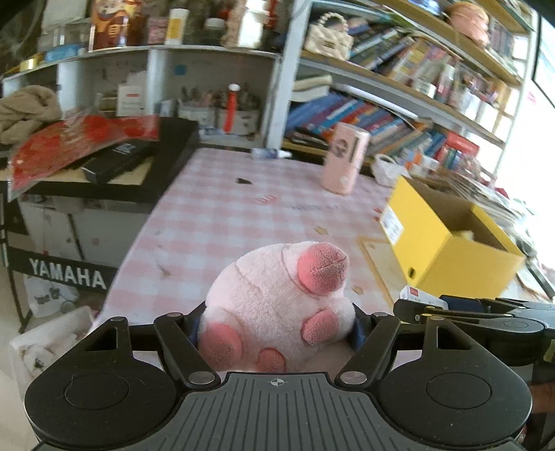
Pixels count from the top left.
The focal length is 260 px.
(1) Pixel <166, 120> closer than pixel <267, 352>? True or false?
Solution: false
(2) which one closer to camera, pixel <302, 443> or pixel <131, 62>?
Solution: Pixel <302, 443> is closer to the camera.
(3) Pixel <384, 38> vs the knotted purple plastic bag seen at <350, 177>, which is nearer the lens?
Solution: The camera can't see the knotted purple plastic bag from here.
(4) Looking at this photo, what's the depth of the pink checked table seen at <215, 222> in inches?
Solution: The depth is 16.2 in.
